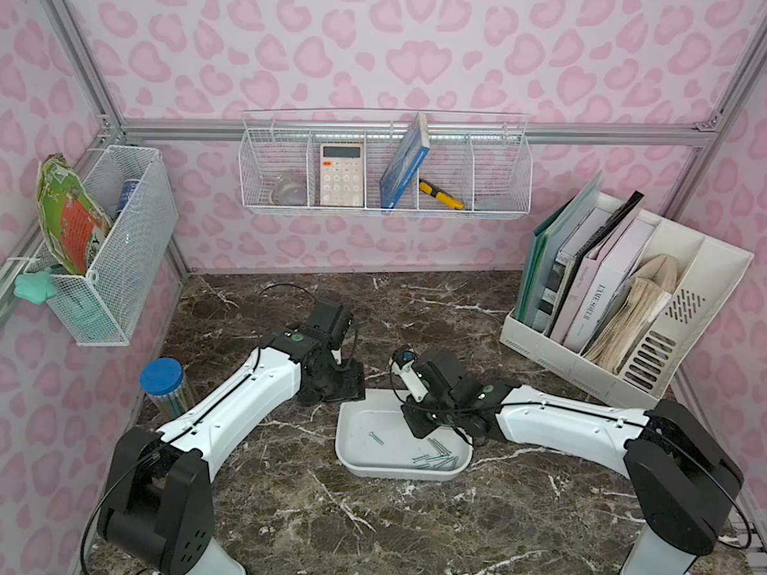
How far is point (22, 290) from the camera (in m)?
0.626
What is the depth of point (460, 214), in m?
0.979
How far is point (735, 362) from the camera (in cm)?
96.0
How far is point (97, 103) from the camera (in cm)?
89.8
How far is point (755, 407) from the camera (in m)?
0.912
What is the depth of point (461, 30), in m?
0.853
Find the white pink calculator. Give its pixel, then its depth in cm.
(341, 165), 97.1 cm
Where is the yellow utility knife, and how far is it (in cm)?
(426, 187), 100.5 cm
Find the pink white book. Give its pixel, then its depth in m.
(614, 256), 0.889 m
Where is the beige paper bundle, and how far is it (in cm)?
(649, 293), 88.2 cm
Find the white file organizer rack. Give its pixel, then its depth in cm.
(668, 313), 105.4 cm
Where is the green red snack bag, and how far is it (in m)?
(71, 218), 0.768 m
